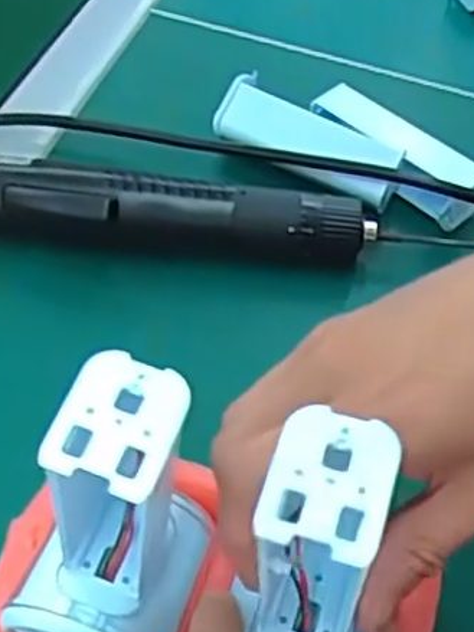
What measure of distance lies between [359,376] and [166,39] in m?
0.42

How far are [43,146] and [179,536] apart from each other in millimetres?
277

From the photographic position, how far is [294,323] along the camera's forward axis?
0.45 meters

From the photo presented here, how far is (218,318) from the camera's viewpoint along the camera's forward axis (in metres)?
0.46

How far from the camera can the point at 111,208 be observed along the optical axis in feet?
1.36

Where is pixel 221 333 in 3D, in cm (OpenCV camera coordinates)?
(-0.8, 0.9, 46.2)

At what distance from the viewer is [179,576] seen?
28.4cm

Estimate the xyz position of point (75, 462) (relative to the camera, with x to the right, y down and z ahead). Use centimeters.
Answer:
(-3.5, 3.2, 19.4)

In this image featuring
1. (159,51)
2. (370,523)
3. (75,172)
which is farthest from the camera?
(159,51)

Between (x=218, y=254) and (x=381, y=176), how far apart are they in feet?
0.30

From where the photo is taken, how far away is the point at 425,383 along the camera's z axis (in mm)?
229

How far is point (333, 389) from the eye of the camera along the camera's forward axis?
235mm

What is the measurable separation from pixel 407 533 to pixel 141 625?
8.7cm

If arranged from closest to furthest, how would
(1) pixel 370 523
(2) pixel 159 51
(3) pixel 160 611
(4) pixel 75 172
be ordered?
(1) pixel 370 523, (3) pixel 160 611, (4) pixel 75 172, (2) pixel 159 51

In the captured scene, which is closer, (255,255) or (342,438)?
(342,438)

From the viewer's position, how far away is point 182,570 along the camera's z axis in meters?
0.29

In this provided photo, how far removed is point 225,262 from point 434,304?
7.99 inches

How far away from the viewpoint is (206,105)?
664 mm

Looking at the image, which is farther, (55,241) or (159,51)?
(159,51)

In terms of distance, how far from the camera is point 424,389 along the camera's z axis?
0.749 ft

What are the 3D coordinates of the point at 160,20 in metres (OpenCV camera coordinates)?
(-0.050, -0.193, 0.582)

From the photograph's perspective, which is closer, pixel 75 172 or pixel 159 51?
pixel 75 172

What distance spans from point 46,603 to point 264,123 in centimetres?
28.0
